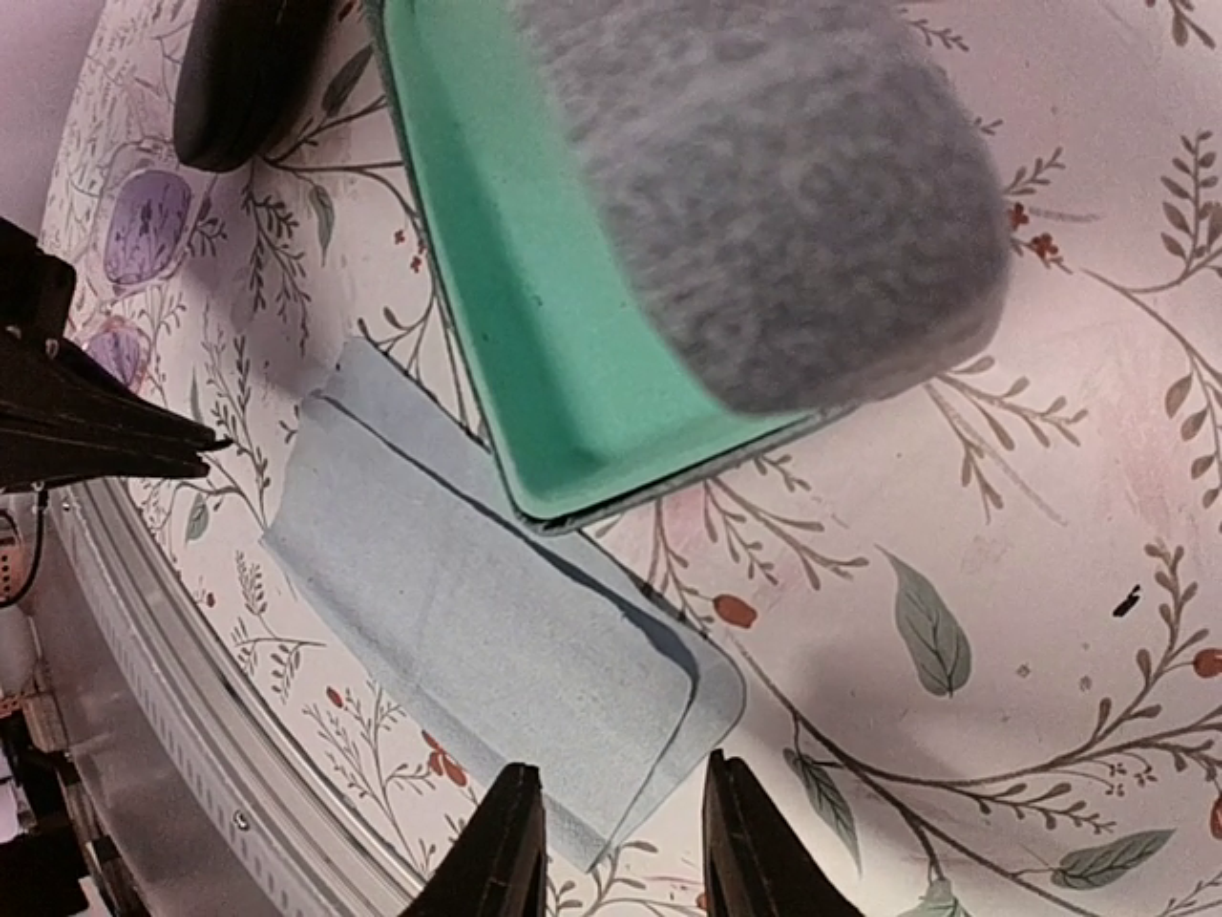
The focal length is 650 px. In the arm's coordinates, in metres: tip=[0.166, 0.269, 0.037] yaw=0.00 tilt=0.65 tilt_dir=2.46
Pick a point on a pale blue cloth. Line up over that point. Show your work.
Pale blue cloth: pixel (520, 644)
Spot straight below the gripper: (699, 717)
Offset right in the image ~ -0.043 m
Offset up in the image ~ 0.008 m
Image right, in the arm's axes = (cos(yaw), sin(yaw)) = (cos(0.00), sin(0.00)) = (1.000, 0.000)
Image up, in the arm's axes = (-sin(yaw), cos(yaw)) = (0.000, 1.000)
Move = offset right * image right + offset up * image up = -0.043 * (1.000, 0.000) + 0.008 * (0.000, 1.000) = (-0.043, 0.008) m
New position = tip + move = (0.166, 0.269) + (-0.043, 0.008) = (0.123, 0.277) m
Length of the move = sqrt((-0.043)**2 + 0.008**2) = 0.044 m
Lined up before moving (within 0.02 m)? 0.044 >= 0.02, so no
